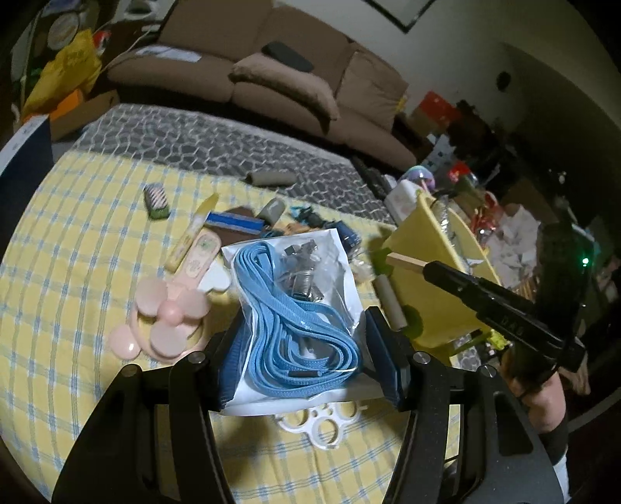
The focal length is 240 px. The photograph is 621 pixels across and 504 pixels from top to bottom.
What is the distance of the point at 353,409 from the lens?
0.779 ft

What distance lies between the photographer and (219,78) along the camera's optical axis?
0.762 metres

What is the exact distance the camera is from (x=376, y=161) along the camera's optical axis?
1.329 m

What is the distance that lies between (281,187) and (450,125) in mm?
2285

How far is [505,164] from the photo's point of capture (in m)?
2.183

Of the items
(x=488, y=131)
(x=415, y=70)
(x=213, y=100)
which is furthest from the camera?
(x=488, y=131)

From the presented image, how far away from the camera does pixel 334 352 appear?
0.102 m

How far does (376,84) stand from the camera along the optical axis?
53.80 inches

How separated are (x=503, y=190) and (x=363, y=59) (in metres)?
2.402

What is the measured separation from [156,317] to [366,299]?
29.9cm

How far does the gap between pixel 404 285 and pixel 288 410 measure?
1.059 ft

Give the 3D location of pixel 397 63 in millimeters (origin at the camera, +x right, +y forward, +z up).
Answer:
(764, 1492, 1614)

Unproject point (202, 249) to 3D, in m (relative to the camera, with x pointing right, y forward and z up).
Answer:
(-0.119, 0.253, 0.002)

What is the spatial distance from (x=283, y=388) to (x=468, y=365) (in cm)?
52.7

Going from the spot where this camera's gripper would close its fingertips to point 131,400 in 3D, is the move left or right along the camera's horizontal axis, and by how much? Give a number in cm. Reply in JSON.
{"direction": "left", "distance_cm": 5.5}

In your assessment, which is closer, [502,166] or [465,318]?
[465,318]

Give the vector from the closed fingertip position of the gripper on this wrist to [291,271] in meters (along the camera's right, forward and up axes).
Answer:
(-0.009, 0.003, 0.024)

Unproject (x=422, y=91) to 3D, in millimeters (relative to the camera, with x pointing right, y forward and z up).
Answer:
(1120, 1772, 1563)

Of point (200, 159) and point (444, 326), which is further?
point (200, 159)

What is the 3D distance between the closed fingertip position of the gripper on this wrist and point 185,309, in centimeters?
12.7

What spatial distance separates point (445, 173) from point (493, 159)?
2.525 m

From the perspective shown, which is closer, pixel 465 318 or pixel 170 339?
pixel 170 339

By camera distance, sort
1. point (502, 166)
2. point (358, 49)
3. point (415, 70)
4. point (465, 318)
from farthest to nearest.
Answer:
point (502, 166), point (415, 70), point (358, 49), point (465, 318)

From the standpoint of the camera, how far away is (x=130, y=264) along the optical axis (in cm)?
21.0

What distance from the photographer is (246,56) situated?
3.442ft

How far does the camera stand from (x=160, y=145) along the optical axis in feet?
1.120

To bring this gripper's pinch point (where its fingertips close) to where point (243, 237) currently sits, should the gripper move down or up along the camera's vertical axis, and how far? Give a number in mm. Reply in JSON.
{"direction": "up", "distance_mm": 52}
